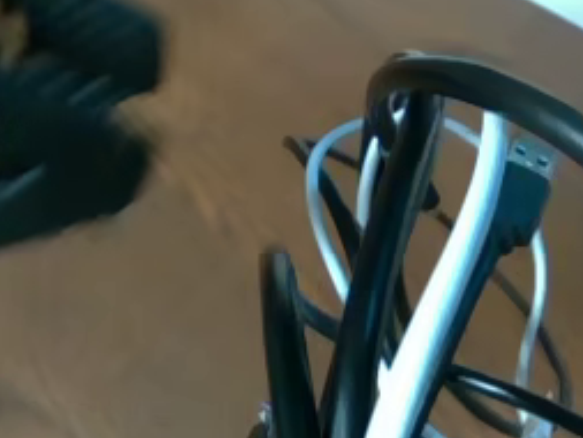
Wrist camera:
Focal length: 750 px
Tell me if the surface at (224, 88) is nearer to the camera than 150 centimeters.
(1) No
(2) Yes
2

In this picture, how far from the camera is the surface at (88, 164)?
(1) 5 centimeters
(2) 1 centimeter
(3) 2 centimeters
(4) 11 centimeters
4

How far does the camera sit from the surface at (167, 146)?
(1) 8 centimeters
(2) 33 centimeters
(3) 67 centimeters
(4) 16 centimeters
3

